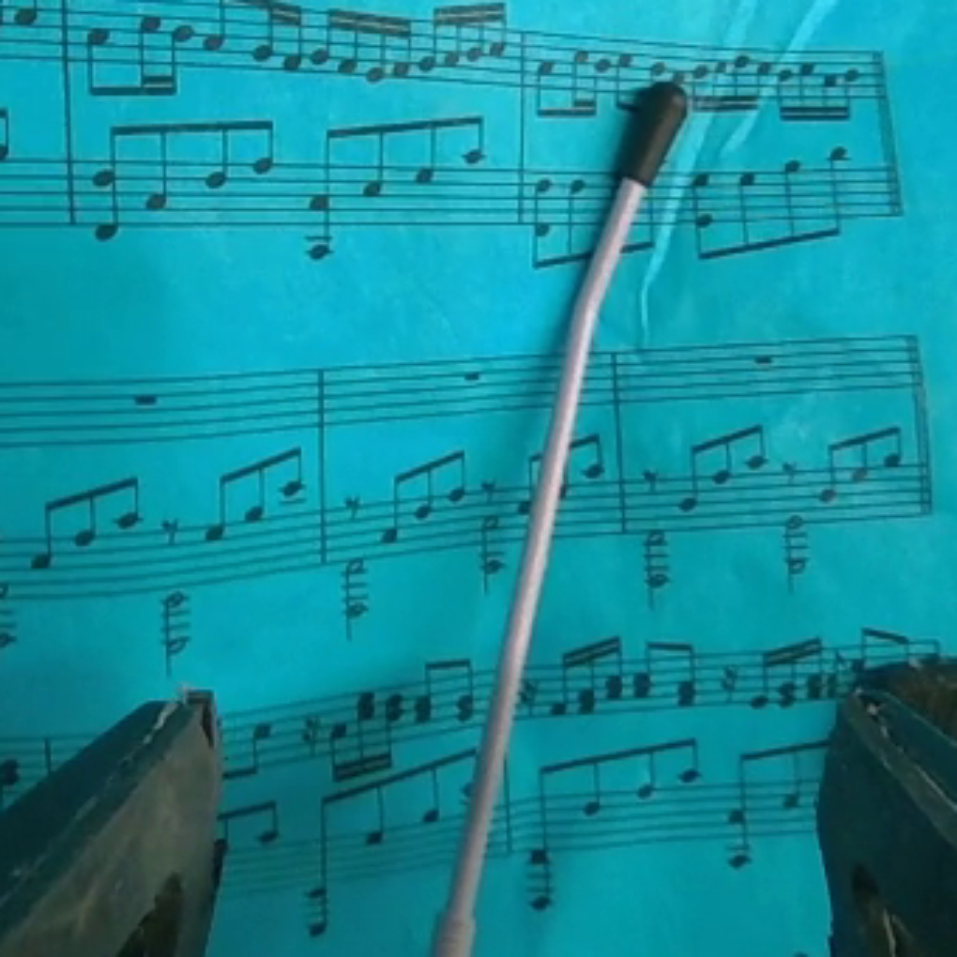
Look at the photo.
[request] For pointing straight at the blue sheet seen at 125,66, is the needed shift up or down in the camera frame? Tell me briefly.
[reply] Head up to aim at the blue sheet seen at 125,66.
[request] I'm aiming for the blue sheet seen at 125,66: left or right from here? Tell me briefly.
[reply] Left, no doubt.
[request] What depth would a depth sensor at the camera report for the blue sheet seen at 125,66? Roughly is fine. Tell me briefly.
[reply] Depth: 12 cm.
